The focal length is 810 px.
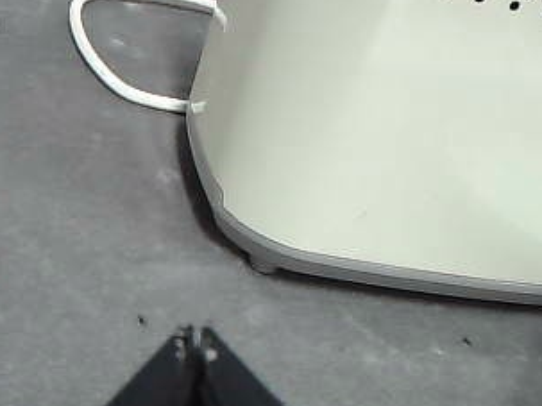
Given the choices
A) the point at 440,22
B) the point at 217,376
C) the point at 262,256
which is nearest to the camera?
the point at 217,376

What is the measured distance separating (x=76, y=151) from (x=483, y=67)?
0.671 ft

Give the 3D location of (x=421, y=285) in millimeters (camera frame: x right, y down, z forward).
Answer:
(66, 36, 369)

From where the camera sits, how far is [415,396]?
33.4cm

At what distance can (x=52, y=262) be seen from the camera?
0.332 metres

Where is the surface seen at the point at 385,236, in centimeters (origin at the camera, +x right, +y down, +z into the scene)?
(4.8, 1.4, 34.8)

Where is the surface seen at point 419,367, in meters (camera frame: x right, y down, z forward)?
(0.062, 0.069, 0.349)

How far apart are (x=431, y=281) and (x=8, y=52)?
0.279 metres

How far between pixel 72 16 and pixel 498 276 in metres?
0.316

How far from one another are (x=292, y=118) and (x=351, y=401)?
11.2cm

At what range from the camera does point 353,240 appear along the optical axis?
346mm

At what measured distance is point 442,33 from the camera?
0.970ft

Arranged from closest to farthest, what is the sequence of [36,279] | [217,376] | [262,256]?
1. [217,376]
2. [36,279]
3. [262,256]

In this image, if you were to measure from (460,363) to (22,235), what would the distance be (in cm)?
19.6

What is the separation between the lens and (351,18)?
0.295m

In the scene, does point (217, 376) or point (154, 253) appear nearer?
point (217, 376)

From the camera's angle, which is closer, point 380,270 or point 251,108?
point 251,108

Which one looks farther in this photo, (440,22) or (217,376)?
(440,22)

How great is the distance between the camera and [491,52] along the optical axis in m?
0.303

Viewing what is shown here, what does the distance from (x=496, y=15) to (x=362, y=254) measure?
112mm

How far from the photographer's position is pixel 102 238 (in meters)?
0.354

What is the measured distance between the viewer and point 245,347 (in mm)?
326

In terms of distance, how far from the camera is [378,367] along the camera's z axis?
0.341 metres
